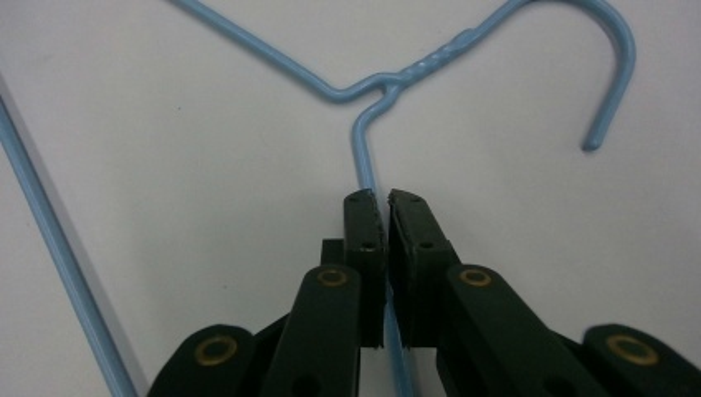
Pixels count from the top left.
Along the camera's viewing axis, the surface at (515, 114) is 0.115 metres out.
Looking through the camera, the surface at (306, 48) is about 0.122 metres away.
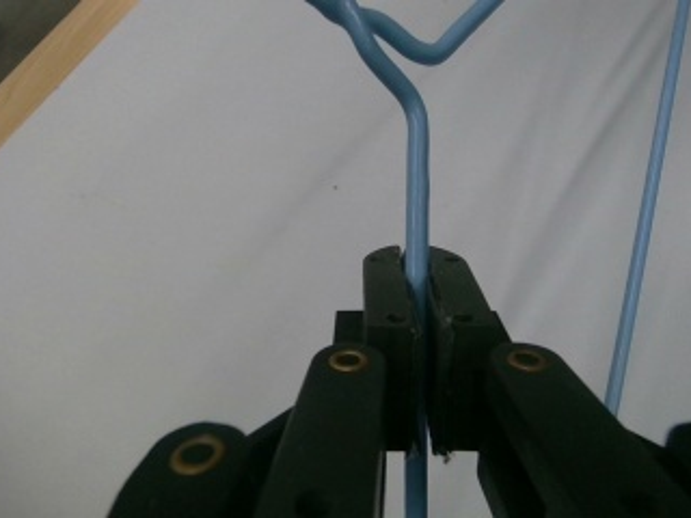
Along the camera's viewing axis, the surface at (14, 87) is 0.394 metres out.
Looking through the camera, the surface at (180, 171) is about 0.292 metres away.
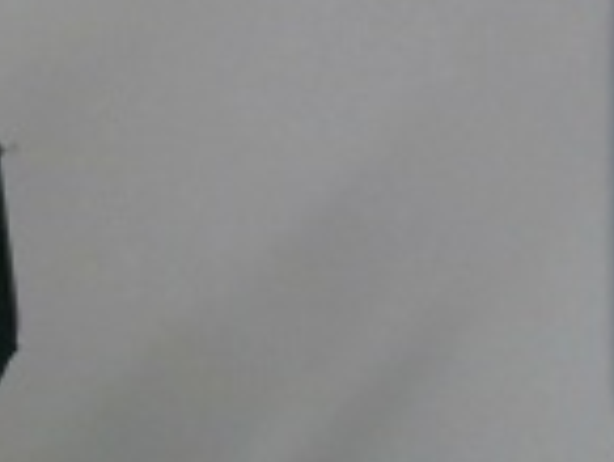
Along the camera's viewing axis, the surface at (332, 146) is 0.221 metres out.
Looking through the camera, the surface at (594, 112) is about 0.229 metres away.
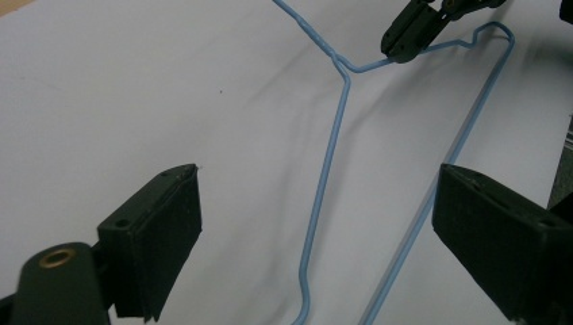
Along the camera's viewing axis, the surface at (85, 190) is 0.198 metres out.
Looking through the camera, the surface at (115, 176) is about 0.204 metres away.
